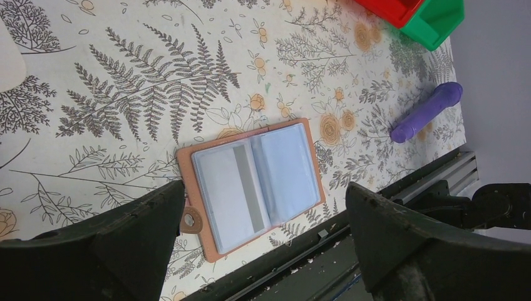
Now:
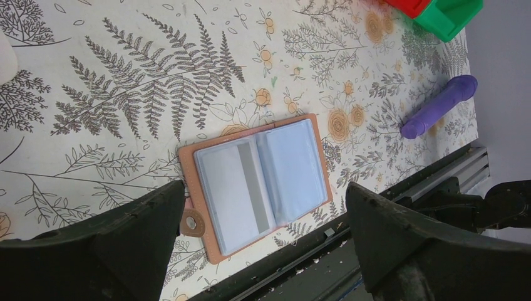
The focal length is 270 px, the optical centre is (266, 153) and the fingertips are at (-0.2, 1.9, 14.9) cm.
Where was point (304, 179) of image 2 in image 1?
[297, 181]
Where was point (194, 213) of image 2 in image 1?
[192, 211]
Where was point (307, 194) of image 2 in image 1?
[300, 196]
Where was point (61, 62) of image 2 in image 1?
[66, 68]
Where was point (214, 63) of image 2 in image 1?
[210, 69]
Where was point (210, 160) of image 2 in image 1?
[207, 162]
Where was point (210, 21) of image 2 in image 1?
[206, 30]
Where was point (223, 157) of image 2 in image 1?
[220, 159]
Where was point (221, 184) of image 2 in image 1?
[217, 184]
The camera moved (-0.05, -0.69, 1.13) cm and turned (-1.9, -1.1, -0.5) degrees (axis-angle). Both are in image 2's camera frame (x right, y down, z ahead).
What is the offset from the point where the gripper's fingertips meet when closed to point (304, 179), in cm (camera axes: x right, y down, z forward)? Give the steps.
Same point in image 1: (297, 181)
Lens distortion: small
Corrected for the turn = (297, 181) rotated by (1.9, 1.1, 0.5) degrees = (302, 172)
Parallax in y = 172 - 179 = -7 px, too small to triangulate
Estimated depth ~ 28.3 cm
Right of the camera = (x - centre x) * depth / focal length = (304 - 266) * 28.3 / 270 = 4.0 cm
Down from the camera = (y - centre y) * depth / focal length = (179 - 153) * 28.3 / 270 = 2.7 cm
From the fingertips = (right, down, depth) - fingertips = (4.0, 2.7, 28.3) - (-0.2, 1.9, 14.9) = (4.2, 0.8, 13.4) cm
Between the fingers? no
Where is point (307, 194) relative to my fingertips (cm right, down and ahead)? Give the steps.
Same point in image 1: (300, 196)
Lens distortion: small
Corrected for the turn = (300, 196) rotated by (1.9, 1.1, 0.5) degrees = (305, 187)
Parallax in y = 187 - 194 = -7 px, too small to triangulate
Estimated depth ~ 28.5 cm
Right of the camera = (x - centre x) * depth / focal length = (307 - 266) * 28.5 / 270 = 4.3 cm
Down from the camera = (y - centre y) * depth / focal length = (194 - 153) * 28.5 / 270 = 4.3 cm
From the fingertips = (right, down, depth) - fingertips = (4.3, 4.3, 28.5) - (-0.2, 1.9, 14.9) = (4.5, 2.4, 13.6) cm
Between the fingers? no
